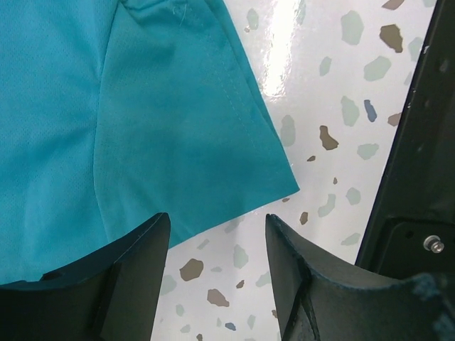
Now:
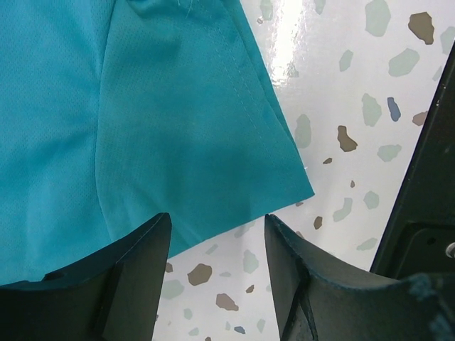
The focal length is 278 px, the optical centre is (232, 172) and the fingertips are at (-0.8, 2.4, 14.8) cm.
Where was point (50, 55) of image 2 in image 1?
[54, 57]
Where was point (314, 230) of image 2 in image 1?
[300, 225]
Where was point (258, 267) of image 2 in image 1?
[248, 262]
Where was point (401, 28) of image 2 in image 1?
[373, 37]
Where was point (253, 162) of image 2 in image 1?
[242, 158]
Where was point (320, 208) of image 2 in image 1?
[306, 204]
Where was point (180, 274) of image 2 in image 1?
[173, 269]
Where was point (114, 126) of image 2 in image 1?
[112, 123]
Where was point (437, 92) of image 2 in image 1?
[408, 96]
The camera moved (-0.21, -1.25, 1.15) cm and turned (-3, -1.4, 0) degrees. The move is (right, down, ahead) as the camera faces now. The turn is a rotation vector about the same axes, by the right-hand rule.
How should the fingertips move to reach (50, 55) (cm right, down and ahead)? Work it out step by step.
Match in image 1: (54, 57)
Lens distortion: small, but there's too little parallax to triangulate reliably
Depth ≈ 14.7 cm
Right of the camera ≈ -9.8 cm
Down from the camera ≈ -6.3 cm
From the fingertips = (right, down, depth) - fingertips = (-9.8, -6.3, 14.7) - (-0.8, 2.4, 14.8) = (-9.0, -8.7, -0.1) cm
Between the fingers? no
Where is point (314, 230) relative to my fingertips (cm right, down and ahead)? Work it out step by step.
Match in image 1: (300, 225)
Lens distortion: small
Corrected for the turn = (300, 225) rotated by (3, 1.4, 0) degrees = (307, 210)
Shift in y = 210 - 230 = -20 px
Pixels from centre = 210 - 172 = 38 px
Depth = (focal length × move down - pixels from centre × move ahead) / shift = (278 × (-1.25) - 38 × 1.15) / (-20) = (-347.5 - 43.7) / (-20) = -391.2 / (-20) = 19.6 cm
Right of the camera = (x - centre x) × depth / focal length = (314 - 232) × 19.6 / 278 = 5.8 cm
Down from the camera = (y - centre y) × depth / focal length = (230 - 172) × 19.6 / 278 = 4.1 cm
From the fingertips = (right, down, depth) - fingertips = (5.8, 4.1, 19.6) - (-0.8, 2.4, 14.8) = (6.6, 1.7, 4.8) cm
Between the fingers? no
